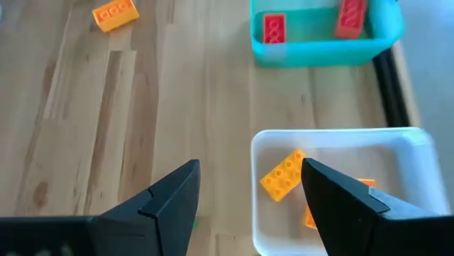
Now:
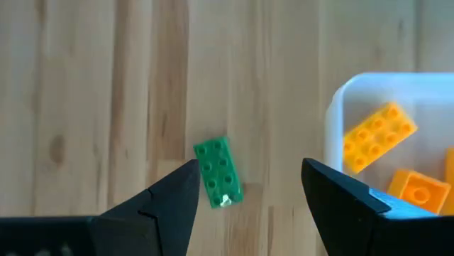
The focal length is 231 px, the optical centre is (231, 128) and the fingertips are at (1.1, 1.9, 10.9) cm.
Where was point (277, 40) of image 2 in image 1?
[220, 109]
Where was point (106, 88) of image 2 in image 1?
[90, 143]
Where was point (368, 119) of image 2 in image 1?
[282, 161]
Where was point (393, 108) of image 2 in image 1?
[297, 153]
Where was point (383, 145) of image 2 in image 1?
[292, 180]
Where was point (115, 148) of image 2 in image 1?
[92, 191]
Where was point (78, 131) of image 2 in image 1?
[62, 178]
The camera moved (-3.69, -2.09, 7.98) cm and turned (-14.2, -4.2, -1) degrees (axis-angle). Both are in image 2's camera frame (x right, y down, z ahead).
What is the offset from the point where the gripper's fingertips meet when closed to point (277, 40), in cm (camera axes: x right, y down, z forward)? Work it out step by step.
Same point in image 1: (220, 109)
Lens distortion: small
With the camera's turn undone = (220, 109) rotated by (14.2, 4.2, 1) degrees = (238, 49)
Disparity in x = 238 − 277 = -39 px
Pixels from centre = 238 − 231 = 7 px
Depth = (focal length × move right − pixels from centre × move ahead) / disparity = (231 × (-3.69) − 7 × 7.98) / (-39) = (-852.39 − 55.86) / (-39) = -908.25 / (-39) = 23.3 cm
Right of the camera = (x − centre x) × depth / focal length = (277 − 231) × 23.3 / 231 = 4.6 cm
Down from the camera = (y − centre y) × depth / focal length = (40 − 128) × 23.3 / 231 = -8.9 cm
Offset = (right, down, depth) − fingertips = (4.6, -8.9, 23.3) − (1.1, 1.9, 10.9) = (3.5, -10.8, 12.4) cm
Would closing now pinch that exact spot? no
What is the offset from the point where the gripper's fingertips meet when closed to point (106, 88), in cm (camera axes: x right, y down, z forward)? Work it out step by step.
Same point in image 1: (90, 143)
Lens distortion: small
With the camera's turn undone = (90, 143) rotated by (14.2, 4.2, 1) degrees = (111, 84)
Disparity in x = 111 − 106 = 5 px, too small to triangulate
Estimated depth ≈ 25.7 cm
Right of the camera ≈ -14.1 cm
Down from the camera ≈ -4.5 cm
Offset = (right, down, depth) − fingertips = (-14.1, -4.5, 25.7) − (1.1, 1.9, 10.9) = (-15.2, -6.4, 14.8) cm
Would closing now pinch that exact spot? no
